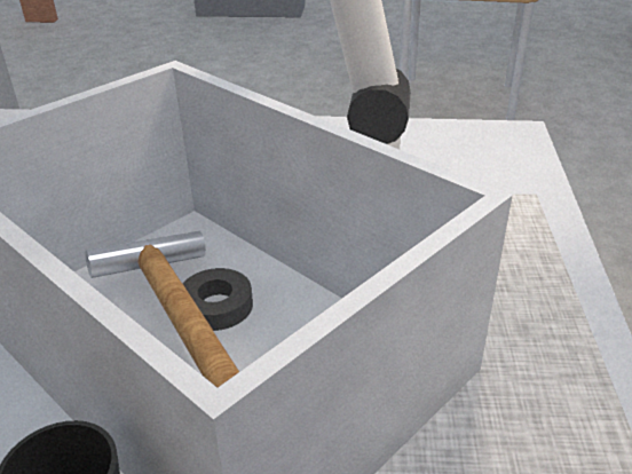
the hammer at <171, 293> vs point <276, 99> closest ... hammer at <171, 293>
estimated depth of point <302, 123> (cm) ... 55.2
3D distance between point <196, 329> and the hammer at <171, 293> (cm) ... 5.8
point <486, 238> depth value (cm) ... 44.7
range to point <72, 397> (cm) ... 48.0
